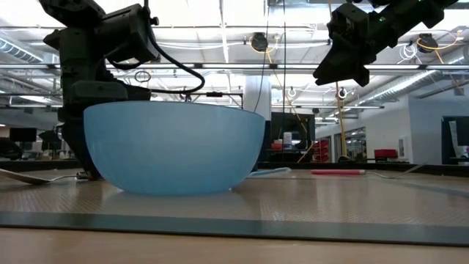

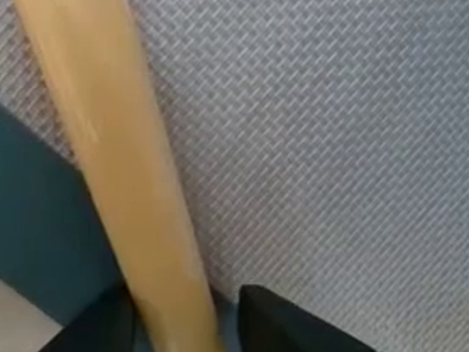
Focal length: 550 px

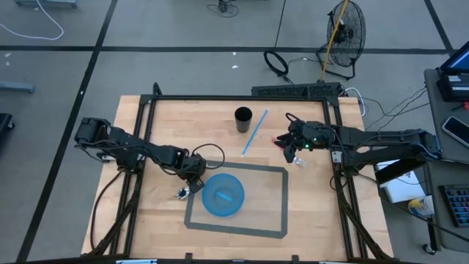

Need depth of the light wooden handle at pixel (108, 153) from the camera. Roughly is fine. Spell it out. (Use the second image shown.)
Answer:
eighty-four millimetres
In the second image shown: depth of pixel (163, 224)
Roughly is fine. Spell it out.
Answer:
eighty-nine millimetres
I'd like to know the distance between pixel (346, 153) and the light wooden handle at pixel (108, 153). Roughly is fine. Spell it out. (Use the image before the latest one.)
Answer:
forty-nine millimetres
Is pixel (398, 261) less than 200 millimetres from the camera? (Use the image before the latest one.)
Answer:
yes
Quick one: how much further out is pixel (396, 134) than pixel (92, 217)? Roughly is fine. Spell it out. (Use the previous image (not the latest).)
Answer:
twenty-one millimetres
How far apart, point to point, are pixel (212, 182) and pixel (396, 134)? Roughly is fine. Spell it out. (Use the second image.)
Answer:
thirty-eight millimetres
